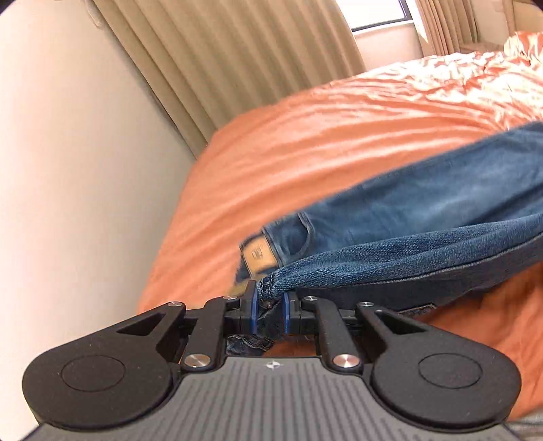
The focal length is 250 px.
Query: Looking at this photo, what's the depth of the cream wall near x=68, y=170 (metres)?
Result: About 0.792 metres
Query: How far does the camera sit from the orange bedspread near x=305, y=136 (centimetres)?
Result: About 74.2 centimetres
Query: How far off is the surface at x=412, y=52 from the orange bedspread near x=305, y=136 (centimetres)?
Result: About 159.0 centimetres
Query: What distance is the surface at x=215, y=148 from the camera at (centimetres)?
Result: About 100.2 centimetres
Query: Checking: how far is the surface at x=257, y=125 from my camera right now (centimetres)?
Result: About 99.7 centimetres
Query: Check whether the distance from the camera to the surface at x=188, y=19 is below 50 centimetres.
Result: No
